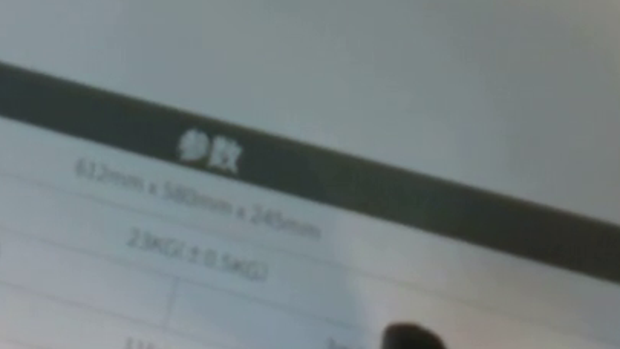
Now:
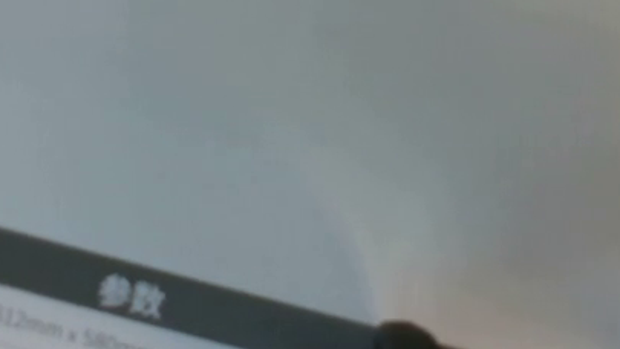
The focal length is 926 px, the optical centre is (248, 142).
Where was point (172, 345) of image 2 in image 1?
[252, 195]
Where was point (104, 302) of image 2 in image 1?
[184, 156]
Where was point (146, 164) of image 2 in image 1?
[227, 18]
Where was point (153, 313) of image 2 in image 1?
[231, 167]
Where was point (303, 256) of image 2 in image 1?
[385, 106]
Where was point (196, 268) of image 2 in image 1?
[277, 120]
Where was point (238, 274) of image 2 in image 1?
[318, 126]
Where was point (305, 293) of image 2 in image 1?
[386, 143]
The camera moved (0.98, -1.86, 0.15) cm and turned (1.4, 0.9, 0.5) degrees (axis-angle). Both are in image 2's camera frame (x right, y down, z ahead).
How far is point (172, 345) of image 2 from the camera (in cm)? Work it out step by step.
Match in image 1: (252, 195)
Lens distortion: small
With the camera's turn undone = (252, 195) rotated by (-1.4, -0.9, -0.5) degrees = (238, 218)
Disparity in y = 218 - 345 = -127 px
Pixels from centre = 218 - 142 = 76 px
Depth = (focal length * move down - pixels from centre * move ahead) / disparity = (926 * (-1.86) - 76 * 0.15) / (-127) = (-1722.36 - 11.4) / (-127) = -1733.76 / (-127) = 13.7 cm
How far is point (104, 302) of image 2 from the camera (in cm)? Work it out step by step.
Match in image 1: (184, 156)
Lens distortion: small
With the camera's turn undone = (184, 156) rotated by (-1.4, -0.9, -0.5) degrees = (170, 179)
Disparity in y = 179 - 302 = -123 px
Pixels from centre = 179 - 142 = 37 px
Depth = (focal length * move down - pixels from centre * move ahead) / disparity = (926 * (-1.86) - 37 * 0.15) / (-123) = (-1722.36 - 5.55) / (-123) = -1727.91 / (-123) = 14.0 cm
